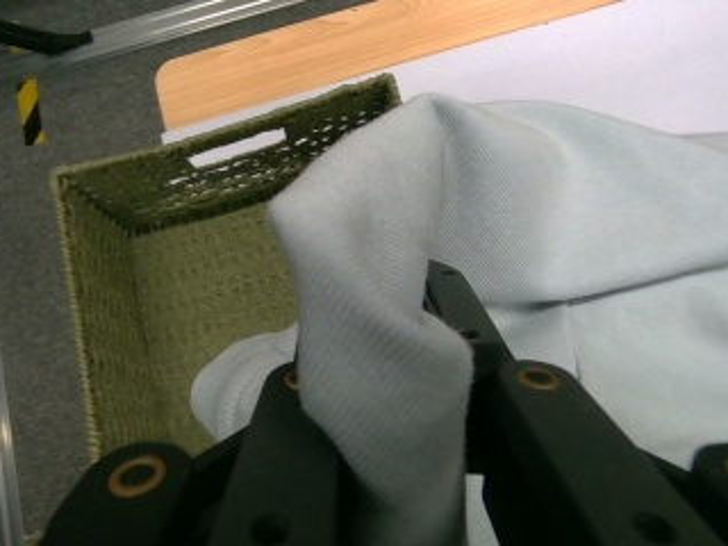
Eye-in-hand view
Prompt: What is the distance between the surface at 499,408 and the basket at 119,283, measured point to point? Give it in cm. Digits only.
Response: 39.1

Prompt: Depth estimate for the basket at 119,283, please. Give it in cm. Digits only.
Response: 39.7

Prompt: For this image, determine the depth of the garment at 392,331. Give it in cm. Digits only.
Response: 6.4

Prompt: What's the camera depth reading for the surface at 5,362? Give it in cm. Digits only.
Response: 106.1

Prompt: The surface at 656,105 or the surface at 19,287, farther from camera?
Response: surface at 19,287

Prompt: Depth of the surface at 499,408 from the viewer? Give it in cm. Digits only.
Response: 7.6

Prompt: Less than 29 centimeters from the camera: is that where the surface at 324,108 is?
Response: No.

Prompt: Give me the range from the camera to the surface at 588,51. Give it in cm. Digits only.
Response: 49.2

